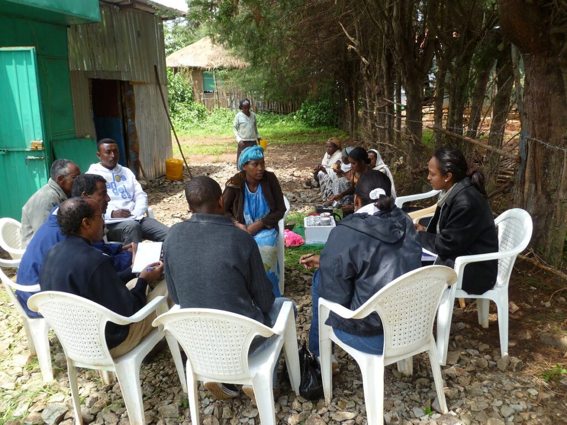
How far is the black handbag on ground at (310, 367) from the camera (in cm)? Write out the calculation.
Opposite edges: (305, 341), (305, 399)
Actual size: about 36.6 cm
Size in the image = 399 - 341 = 58 px
Focal length: about 450 px
Depth = focal length * actual size / size in the image = 450 * 36.6 / 58 = 284.0 cm
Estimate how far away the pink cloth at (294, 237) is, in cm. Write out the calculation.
Opposite edges: (284, 239), (303, 239)
Actual size: about 25.5 cm
Size in the image = 303 - 284 = 19 px
Depth = focal length * actual size / size in the image = 450 * 25.5 / 19 = 603.9 cm
